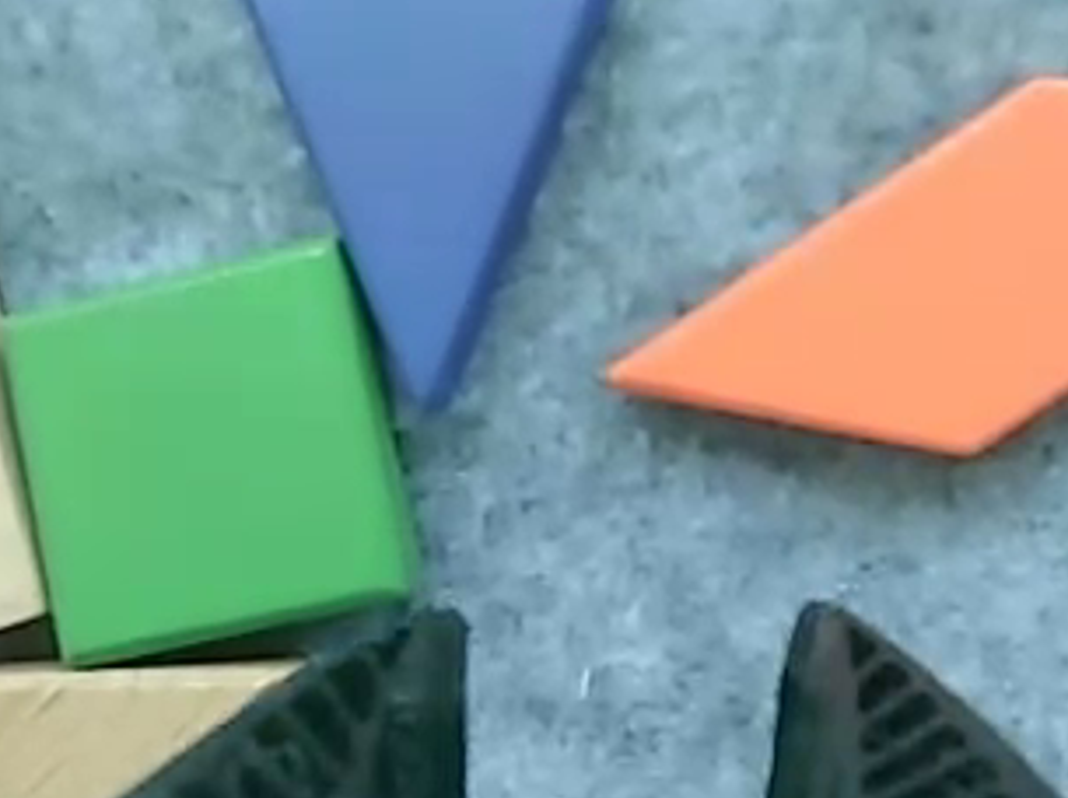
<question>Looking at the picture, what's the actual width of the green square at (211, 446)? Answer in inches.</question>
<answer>1.5 inches</answer>
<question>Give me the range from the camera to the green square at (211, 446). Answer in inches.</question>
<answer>6.1 inches</answer>
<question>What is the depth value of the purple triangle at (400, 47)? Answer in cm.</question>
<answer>15.5 centimeters</answer>
